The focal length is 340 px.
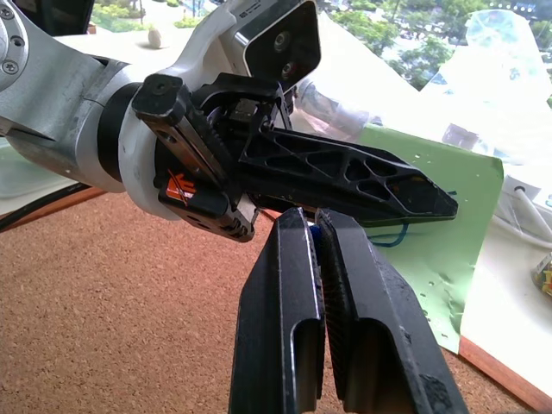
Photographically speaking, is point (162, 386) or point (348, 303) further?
point (162, 386)

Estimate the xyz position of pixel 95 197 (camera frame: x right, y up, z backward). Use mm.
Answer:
(-157, 8, -300)

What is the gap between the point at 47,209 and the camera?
0.914ft

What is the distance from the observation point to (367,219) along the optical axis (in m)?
0.111

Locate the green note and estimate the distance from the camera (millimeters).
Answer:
[440, 233], 115 millimeters

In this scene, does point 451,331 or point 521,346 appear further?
point 521,346

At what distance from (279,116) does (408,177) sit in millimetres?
52

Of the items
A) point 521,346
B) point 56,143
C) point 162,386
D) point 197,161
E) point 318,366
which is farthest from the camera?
point 521,346

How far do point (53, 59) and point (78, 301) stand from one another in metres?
0.157

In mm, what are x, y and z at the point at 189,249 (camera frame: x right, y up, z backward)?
(-66, -35, -273)

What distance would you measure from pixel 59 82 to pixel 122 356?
0.155 meters

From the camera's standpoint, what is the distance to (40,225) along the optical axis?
0.266 metres

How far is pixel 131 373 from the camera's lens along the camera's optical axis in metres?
0.193

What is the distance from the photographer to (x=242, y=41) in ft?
0.427

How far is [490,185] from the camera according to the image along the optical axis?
114mm

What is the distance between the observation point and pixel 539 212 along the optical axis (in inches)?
14.03

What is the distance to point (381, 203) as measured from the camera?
0.361 feet

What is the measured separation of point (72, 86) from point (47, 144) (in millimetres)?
25
